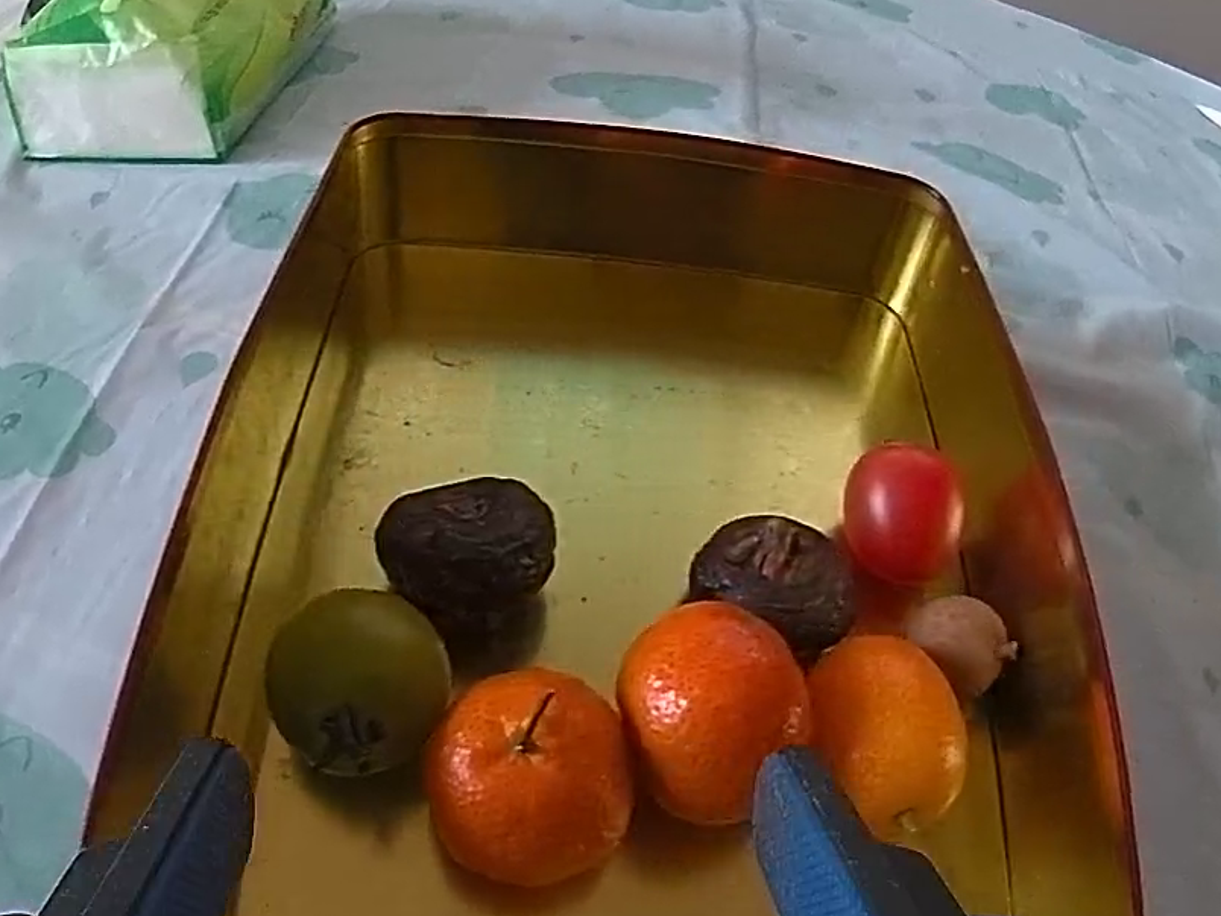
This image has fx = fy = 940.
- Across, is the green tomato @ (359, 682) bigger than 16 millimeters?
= yes
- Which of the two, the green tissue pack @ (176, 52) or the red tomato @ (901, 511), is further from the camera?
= green tissue pack
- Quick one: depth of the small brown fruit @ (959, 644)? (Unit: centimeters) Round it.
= 18
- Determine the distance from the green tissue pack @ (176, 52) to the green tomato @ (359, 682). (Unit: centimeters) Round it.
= 24
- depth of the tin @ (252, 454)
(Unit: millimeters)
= 201
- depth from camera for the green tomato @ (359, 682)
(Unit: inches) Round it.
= 7
